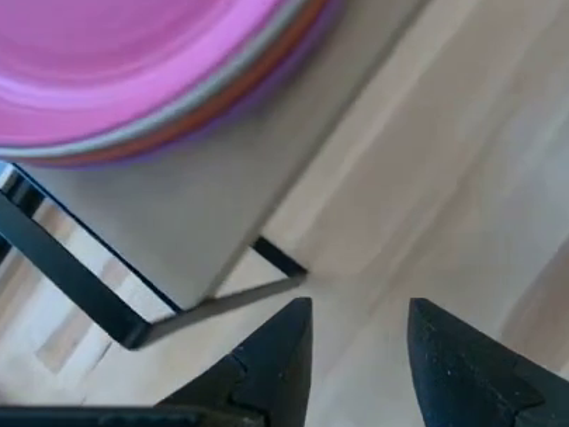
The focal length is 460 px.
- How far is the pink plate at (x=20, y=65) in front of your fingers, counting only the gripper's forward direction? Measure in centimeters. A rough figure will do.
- 6 cm.
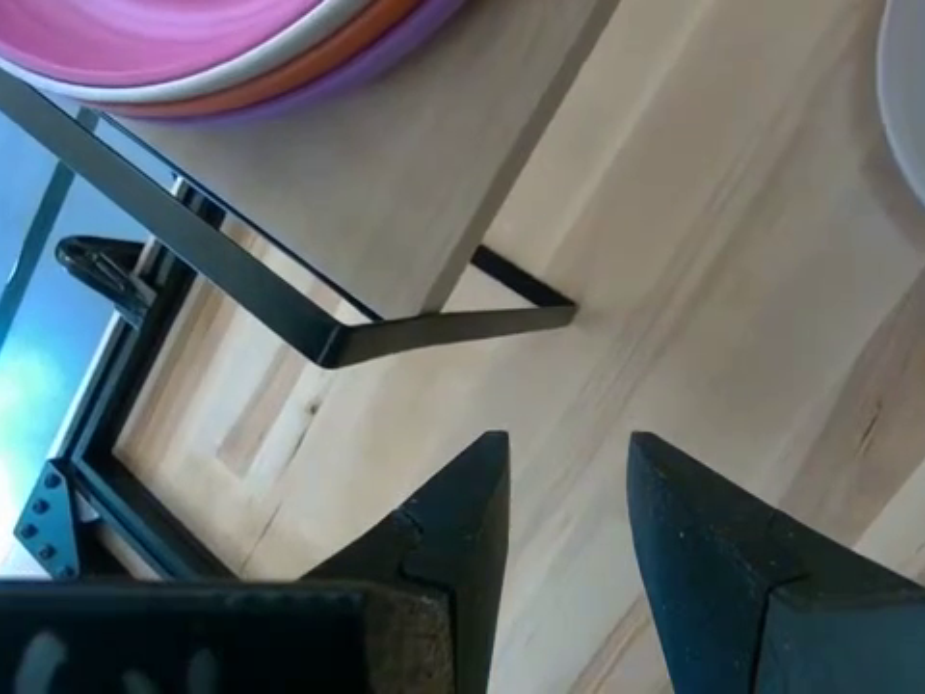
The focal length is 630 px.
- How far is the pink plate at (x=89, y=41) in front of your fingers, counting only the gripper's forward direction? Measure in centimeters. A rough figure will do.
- 6 cm.
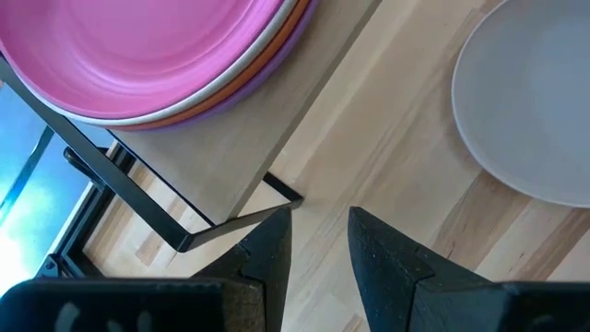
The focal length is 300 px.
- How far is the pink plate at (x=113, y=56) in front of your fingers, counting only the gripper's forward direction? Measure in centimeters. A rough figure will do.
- 7 cm.
